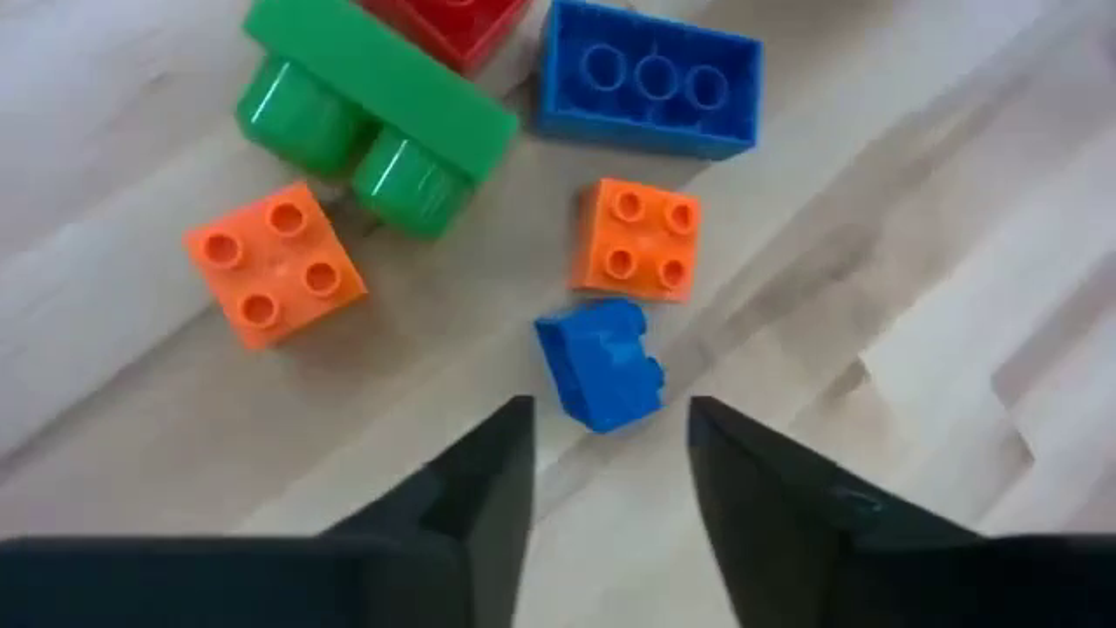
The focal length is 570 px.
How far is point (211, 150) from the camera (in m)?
0.151
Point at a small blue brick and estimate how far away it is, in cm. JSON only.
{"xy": [600, 363], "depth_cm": 14.9}
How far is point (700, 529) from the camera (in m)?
0.191
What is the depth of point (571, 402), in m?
0.163
